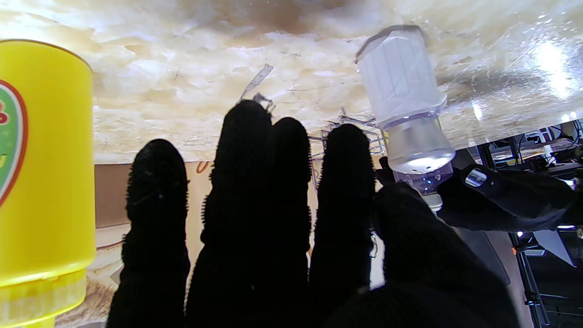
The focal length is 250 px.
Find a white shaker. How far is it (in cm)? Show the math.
Location: (405, 99)
Edges: (384, 28), (431, 172)
Span in the image = sqrt((431 - 384)^2 + (172 - 28)^2) = 151 px
Actual span ≈ 9.8 cm
Depth = focal length * actual span / span in the image = 250 * 9.8 / 151 = 16.2 cm
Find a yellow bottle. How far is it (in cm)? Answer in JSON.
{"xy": [45, 159], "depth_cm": 11.8}
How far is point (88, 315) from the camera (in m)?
0.264
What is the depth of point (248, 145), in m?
0.080
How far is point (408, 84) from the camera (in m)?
0.152
